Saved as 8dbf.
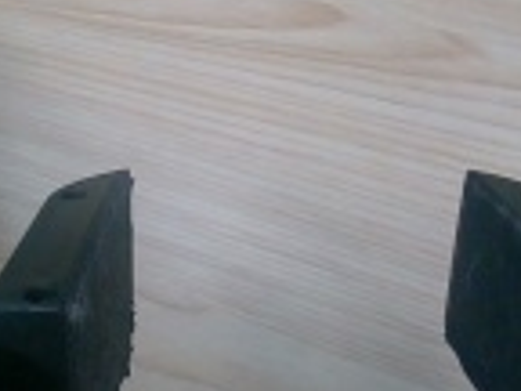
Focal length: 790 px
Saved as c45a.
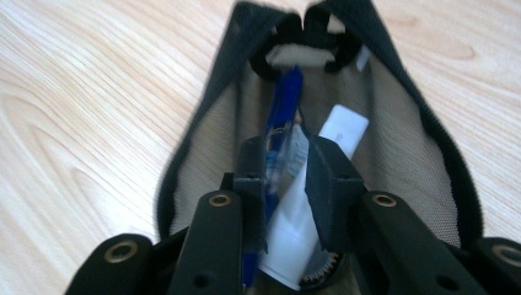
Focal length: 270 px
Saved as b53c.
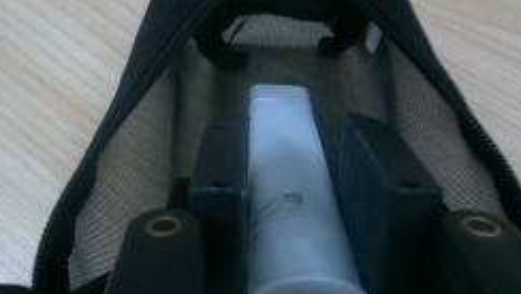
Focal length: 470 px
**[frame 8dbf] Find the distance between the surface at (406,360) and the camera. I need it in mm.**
173 mm from the camera.

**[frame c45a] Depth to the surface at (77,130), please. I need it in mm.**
Roughly 184 mm.

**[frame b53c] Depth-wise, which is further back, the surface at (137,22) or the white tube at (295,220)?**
The surface at (137,22) is the more distant one.

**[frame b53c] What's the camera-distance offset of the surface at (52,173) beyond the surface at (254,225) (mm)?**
83 mm, approximately.

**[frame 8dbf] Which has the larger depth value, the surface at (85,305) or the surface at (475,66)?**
The surface at (475,66) is farther.

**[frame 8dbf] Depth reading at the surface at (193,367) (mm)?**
Roughly 174 mm from the viewpoint.

